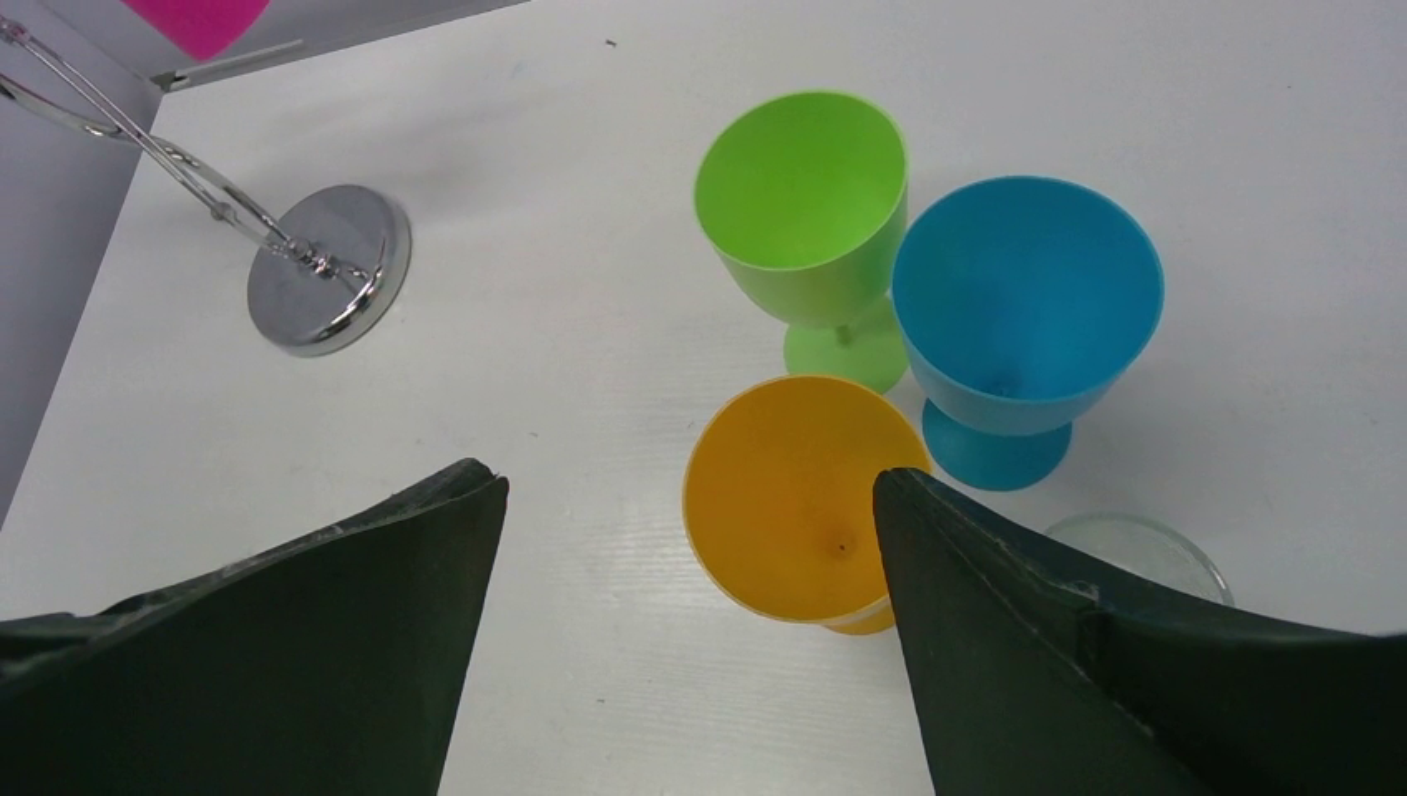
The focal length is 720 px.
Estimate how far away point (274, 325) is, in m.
0.556
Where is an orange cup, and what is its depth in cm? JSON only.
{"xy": [808, 435], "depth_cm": 28.2}
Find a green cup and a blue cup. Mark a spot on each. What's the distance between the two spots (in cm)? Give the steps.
Green cup: pixel (803, 173), depth ≈ 31.6 cm
Blue cup: pixel (1027, 272), depth ≈ 28.8 cm
Offset across the image ≈ 9.9 cm
Depth offset = 31.6 - 28.8 = 2.8 cm
Total distance = √(offset across the image² + depth offset²) = √(9.9² + 2.8²) = 10.3 cm
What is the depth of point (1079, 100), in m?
0.430
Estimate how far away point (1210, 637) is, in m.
0.057
